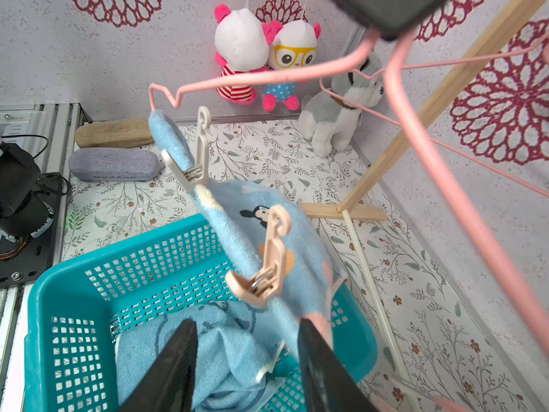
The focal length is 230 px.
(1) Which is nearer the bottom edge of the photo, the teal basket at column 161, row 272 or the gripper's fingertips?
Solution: the gripper's fingertips
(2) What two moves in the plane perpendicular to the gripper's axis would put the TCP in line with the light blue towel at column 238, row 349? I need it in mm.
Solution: left 11 millimetres / down 181 millimetres
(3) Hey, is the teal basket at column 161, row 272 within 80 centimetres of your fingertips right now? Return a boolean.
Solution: true
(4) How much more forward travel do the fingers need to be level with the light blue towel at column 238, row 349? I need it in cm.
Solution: 10.9 centimetres
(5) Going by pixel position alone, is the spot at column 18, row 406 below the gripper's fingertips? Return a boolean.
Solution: true
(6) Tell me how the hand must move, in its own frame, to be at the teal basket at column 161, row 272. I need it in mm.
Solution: left 138 millimetres / down 169 millimetres / forward 217 millimetres
